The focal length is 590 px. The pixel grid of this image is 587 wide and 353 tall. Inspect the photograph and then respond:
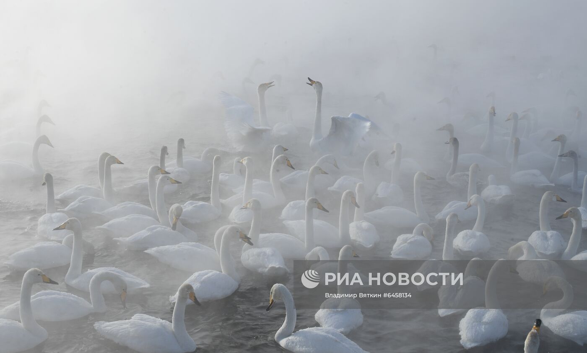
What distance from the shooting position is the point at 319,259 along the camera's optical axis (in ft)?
28.7

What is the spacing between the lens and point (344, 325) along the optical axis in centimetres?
723

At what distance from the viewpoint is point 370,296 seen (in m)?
8.34

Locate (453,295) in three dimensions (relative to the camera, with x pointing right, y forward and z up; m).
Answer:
(2.10, 7.75, -1.56)

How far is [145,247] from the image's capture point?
29.9 ft

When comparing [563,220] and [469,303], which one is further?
[563,220]

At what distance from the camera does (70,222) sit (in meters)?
8.31

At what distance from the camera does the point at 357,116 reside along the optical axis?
12844 mm

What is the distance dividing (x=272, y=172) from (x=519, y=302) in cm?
518

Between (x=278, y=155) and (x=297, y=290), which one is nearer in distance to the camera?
(x=297, y=290)

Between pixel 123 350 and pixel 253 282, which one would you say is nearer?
pixel 123 350

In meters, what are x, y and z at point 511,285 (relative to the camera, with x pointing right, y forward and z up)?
(3.18, 8.58, -1.59)

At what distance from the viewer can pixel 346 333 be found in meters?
7.23

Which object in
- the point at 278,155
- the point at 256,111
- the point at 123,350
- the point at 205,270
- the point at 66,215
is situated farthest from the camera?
the point at 256,111

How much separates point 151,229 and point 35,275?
244 cm

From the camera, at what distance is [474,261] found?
26.8 ft

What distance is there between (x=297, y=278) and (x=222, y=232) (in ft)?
4.26

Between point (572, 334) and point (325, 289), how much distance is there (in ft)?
10.6

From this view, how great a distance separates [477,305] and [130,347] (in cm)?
437

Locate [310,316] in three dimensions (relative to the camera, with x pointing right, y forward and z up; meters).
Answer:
(0.22, 7.75, -1.85)

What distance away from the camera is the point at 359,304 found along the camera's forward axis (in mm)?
7656

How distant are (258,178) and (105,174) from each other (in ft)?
12.2

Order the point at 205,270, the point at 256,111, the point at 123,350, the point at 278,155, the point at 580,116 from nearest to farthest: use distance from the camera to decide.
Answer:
1. the point at 123,350
2. the point at 205,270
3. the point at 278,155
4. the point at 580,116
5. the point at 256,111
